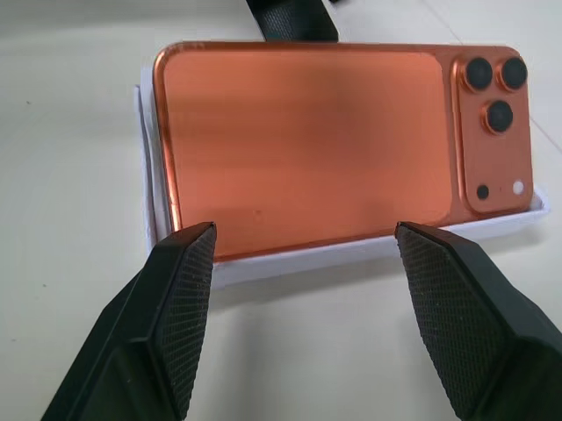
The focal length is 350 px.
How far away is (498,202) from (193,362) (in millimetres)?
152

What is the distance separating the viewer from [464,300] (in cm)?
6.6

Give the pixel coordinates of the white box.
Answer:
[369, 253]

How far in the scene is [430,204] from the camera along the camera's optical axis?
0.480 ft

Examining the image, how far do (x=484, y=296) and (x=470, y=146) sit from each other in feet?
0.37

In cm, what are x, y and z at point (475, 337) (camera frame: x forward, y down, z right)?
(6.3, 2.3, 3.7)

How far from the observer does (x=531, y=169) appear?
6.54 inches

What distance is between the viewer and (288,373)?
11.8 centimetres

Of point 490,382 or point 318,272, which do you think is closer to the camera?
point 490,382

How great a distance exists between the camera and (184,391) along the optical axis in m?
0.07

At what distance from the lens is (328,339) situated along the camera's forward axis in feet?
0.41

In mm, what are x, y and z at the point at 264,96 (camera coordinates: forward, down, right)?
(123, -40, -4)

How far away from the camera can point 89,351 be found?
57mm

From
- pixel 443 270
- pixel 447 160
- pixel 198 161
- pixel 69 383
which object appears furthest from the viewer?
pixel 447 160

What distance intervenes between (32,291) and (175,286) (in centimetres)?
8.7

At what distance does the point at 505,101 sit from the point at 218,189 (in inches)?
5.44

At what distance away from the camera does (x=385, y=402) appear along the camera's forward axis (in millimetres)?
112
